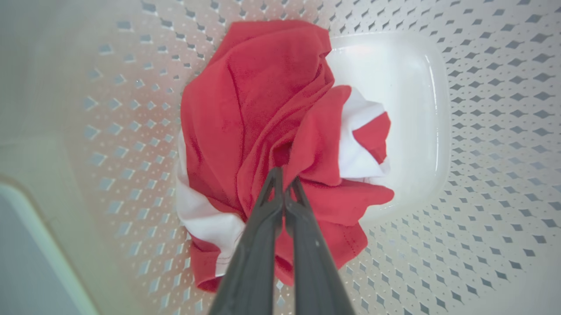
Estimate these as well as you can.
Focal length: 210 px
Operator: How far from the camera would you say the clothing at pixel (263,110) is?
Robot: 18.9 cm.
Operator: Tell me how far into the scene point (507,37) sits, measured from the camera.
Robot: 14.7 cm.
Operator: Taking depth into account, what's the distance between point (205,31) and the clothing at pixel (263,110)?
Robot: 7.3 cm.
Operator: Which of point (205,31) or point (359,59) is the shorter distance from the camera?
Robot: Point (205,31).
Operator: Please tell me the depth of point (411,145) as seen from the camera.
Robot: 24.3 cm.
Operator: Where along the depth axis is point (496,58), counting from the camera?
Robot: 16.0 cm.
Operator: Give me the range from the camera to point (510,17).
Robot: 14.0 cm.
